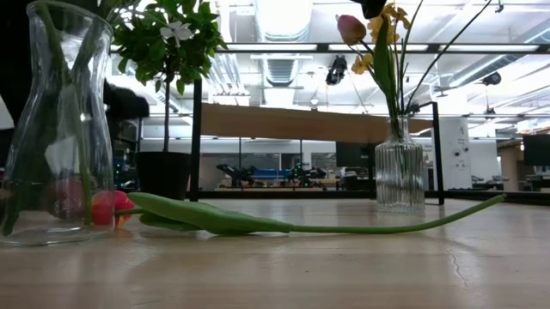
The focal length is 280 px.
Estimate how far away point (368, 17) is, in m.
0.385
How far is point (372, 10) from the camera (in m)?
0.368
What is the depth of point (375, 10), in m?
0.368
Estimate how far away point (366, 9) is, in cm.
39.6
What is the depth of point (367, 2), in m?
0.347
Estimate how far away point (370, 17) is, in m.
0.385
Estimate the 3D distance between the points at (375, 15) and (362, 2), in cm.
4.1
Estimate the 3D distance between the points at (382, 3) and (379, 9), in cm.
0.9
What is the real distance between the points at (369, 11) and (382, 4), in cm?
1.7
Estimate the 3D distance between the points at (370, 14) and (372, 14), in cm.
0.3
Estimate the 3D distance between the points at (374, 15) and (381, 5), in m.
0.021
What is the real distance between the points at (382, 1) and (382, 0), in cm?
0.1
